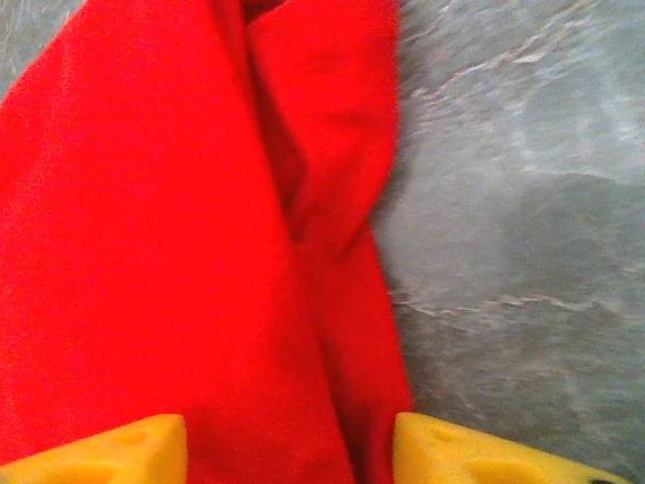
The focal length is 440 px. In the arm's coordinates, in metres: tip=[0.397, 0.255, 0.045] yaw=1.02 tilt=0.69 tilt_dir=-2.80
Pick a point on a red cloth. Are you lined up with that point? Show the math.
Red cloth: at (249, 152)
Going straight down, the gripper lands at: (295, 429)
Offset right in the image ~ -0.012 m
Offset up in the image ~ 0.061 m
Image right, in the arm's axes = (cos(yaw), sin(yaw)) = (cos(1.02), sin(1.02)) = (0.523, 0.852)
Image up, in the arm's axes = (-sin(yaw), cos(yaw)) = (-0.852, 0.523)
Move = offset right * image right + offset up * image up = -0.012 * (0.523, 0.852) + 0.061 * (-0.852, 0.523) = (-0.058, 0.022) m
Target = tip + move = (0.397, 0.255) + (-0.058, 0.022) = (0.339, 0.277) m
Length of the move = sqrt((-0.058)**2 + 0.022**2) = 0.062 m
Lined up (within 0.02 m)? 0.062 >= 0.02, so no
